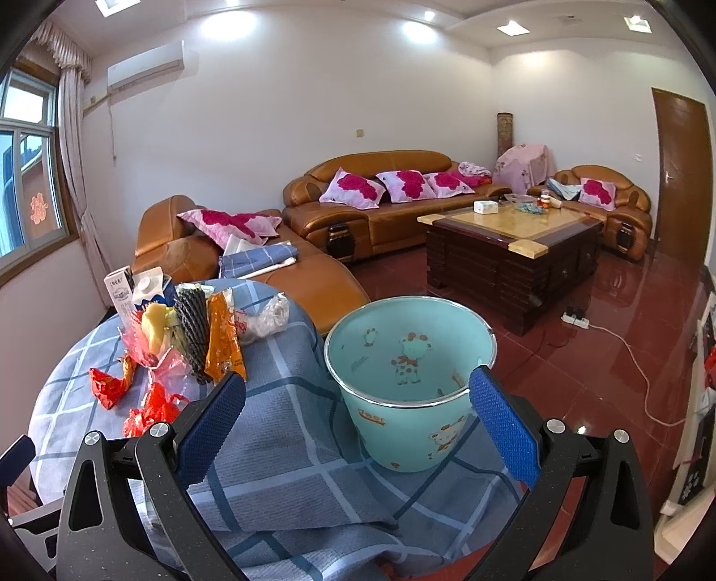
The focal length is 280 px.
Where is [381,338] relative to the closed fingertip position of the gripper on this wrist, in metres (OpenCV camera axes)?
(0.045, 0.039, 0.330)

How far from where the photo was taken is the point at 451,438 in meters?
0.329

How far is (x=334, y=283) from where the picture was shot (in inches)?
41.10

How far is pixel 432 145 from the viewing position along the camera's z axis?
10.151ft

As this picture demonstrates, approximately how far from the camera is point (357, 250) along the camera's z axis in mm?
2061

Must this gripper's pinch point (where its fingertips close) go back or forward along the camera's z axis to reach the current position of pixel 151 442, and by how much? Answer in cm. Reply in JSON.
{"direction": "back", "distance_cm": 7.3}

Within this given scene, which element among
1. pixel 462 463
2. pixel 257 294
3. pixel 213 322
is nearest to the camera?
pixel 213 322

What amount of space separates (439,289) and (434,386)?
1254 millimetres

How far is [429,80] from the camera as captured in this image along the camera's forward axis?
8.997ft

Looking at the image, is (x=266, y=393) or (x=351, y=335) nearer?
(x=266, y=393)

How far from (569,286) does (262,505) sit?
5.805 ft

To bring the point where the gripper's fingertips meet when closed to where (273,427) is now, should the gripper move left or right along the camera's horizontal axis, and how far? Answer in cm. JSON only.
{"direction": "left", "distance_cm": 7.8}

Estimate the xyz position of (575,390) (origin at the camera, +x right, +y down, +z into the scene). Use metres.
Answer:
(0.888, 0.390, 0.792)

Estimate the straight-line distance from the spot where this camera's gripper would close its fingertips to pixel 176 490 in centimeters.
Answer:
9.7

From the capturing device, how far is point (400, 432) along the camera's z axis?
0.969 feet

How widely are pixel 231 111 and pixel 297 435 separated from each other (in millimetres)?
2844

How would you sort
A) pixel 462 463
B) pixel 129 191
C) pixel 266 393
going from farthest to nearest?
pixel 129 191, pixel 462 463, pixel 266 393

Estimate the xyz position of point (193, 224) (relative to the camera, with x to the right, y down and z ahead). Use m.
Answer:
(-0.935, -0.404, 1.385)

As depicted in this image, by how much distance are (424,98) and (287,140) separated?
189.3 centimetres

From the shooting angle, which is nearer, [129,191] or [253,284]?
[253,284]

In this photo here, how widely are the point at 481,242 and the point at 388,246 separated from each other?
3.283ft

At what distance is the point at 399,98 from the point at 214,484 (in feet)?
11.865

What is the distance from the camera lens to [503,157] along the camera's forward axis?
317.5 centimetres

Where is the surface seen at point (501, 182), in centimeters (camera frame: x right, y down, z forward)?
(203.8, -153.2, 321.2)

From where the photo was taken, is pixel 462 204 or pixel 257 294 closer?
pixel 257 294

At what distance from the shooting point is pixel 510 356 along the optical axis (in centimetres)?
106.3

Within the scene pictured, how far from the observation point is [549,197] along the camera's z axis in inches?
59.72
